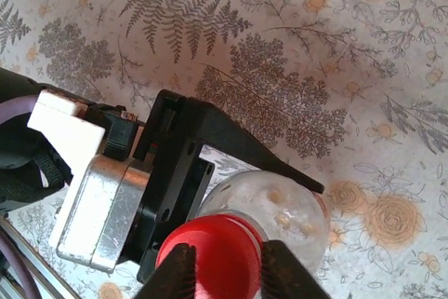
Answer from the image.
Does a tool sliding straight from the cap near (210, 273) to the bottle near (286, 210) move toward the image's left edge?
Answer:
no
If the image were flipped top-to-bottom, would the cap near (210, 273) lie to the left or right of the bottle near (286, 210)?
Answer:
left
For someone facing the lens head-on, which arm, left or right, would have to reach across their body to touch the cloth near (312, 22)?
Answer:
right
Which of the bottle near (286, 210) or the cap near (210, 273) would a ball rolled straight from the camera at constant speed take longer to hit, if aimed at each in turn?
Answer:
the bottle
Suppose the image is mirrored across its horizontal midline. Is the cloth near (312, 22) then left or right of centre?
Answer:
right
If two balls were rolled at equal speed straight from the camera, one to the bottle near (286, 210) and one to the cap near (210, 273), which object would be hit later, the bottle near (286, 210) or the cap near (210, 273)?
Answer:
the bottle
